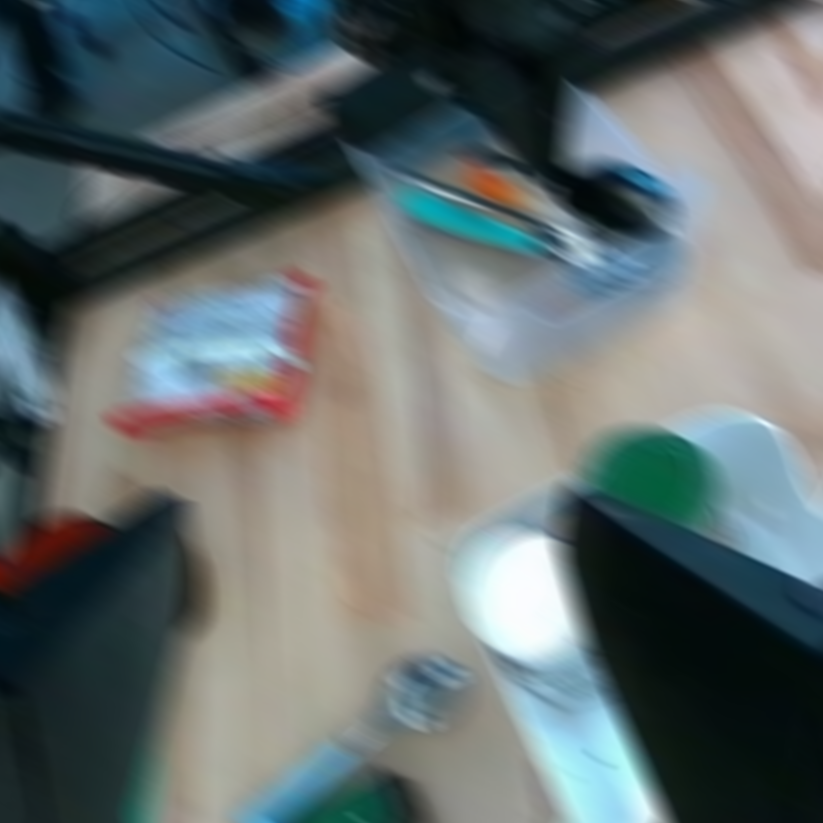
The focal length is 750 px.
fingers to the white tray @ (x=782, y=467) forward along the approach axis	16 centimeters
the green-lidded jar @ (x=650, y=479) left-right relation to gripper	right
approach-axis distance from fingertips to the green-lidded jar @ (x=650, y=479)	14 centimeters
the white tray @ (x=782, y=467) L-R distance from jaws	17 centimeters to the right
